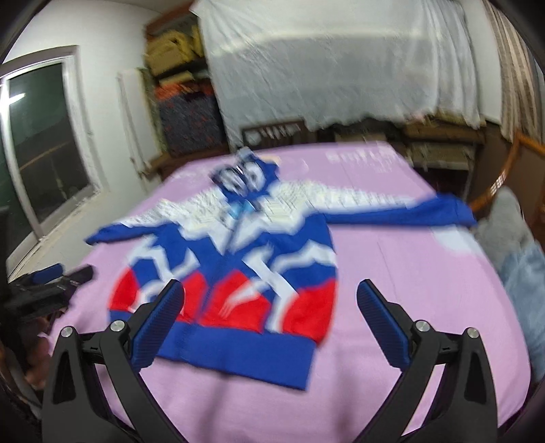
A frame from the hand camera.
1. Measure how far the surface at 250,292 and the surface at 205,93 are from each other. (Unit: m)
Around 1.65m.
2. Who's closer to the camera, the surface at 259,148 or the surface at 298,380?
The surface at 298,380.
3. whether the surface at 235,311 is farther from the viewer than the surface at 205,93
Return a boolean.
False
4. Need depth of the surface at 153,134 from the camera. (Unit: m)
Around 1.40m.
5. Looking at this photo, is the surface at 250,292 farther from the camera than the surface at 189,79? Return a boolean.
False
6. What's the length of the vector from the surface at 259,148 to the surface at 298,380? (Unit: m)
Around 1.22m.
